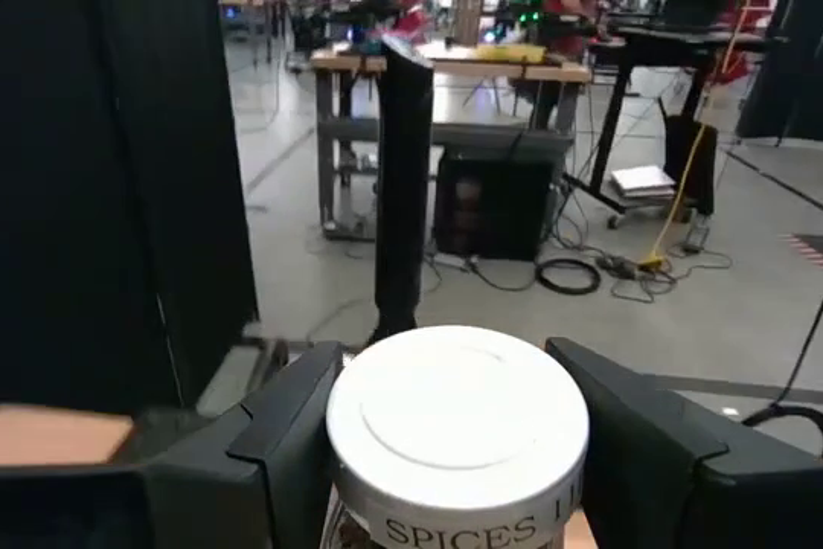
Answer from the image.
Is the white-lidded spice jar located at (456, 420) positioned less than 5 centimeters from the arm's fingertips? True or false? true
